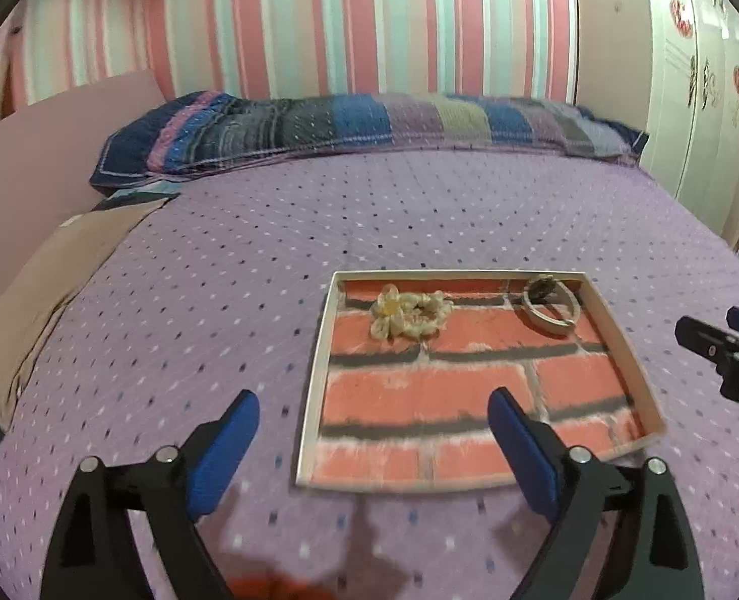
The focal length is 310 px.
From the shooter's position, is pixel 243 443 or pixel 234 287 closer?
pixel 243 443

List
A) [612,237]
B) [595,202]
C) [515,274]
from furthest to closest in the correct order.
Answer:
[595,202], [612,237], [515,274]

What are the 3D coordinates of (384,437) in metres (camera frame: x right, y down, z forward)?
(0.013, 0.117, 0.246)

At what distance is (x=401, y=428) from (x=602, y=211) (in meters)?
0.67

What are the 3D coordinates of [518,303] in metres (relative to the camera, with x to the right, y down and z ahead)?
(0.185, 0.003, 0.355)

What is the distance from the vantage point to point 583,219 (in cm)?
51.7

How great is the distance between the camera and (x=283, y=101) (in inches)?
45.45

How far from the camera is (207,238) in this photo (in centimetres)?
52.7

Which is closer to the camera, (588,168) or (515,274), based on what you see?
(515,274)

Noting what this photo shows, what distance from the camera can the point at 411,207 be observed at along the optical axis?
0.55 metres

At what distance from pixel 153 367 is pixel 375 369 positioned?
268 mm

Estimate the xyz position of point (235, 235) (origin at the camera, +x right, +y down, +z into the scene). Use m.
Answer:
(-0.246, -0.119, 0.524)

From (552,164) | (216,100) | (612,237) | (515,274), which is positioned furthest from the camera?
(216,100)

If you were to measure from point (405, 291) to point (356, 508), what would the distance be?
24.8cm

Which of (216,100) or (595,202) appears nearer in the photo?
(595,202)

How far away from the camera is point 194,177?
851mm

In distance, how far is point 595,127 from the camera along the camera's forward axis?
932 mm

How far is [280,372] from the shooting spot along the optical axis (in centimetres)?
30.4

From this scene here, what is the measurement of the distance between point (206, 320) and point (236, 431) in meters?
0.32

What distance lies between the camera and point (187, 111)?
0.96 m

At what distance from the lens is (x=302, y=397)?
280mm

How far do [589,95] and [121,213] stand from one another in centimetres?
209.9

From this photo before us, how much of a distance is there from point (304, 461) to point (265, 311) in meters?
0.22
